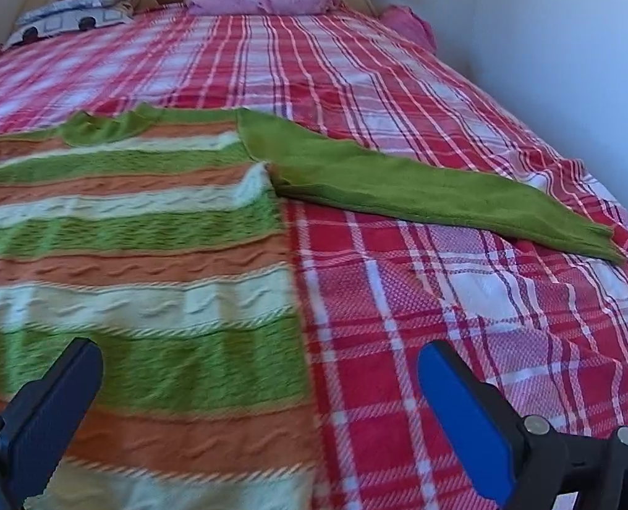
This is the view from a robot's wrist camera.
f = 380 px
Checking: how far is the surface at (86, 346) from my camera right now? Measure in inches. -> It's about 4 inches away.
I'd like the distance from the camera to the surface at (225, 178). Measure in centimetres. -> Its depth is about 31 centimetres.
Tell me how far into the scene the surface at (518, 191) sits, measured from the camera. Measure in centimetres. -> Somewhere near 33 centimetres.
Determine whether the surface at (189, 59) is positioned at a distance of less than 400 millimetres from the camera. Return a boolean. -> false
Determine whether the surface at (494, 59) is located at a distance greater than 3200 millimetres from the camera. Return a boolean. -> false
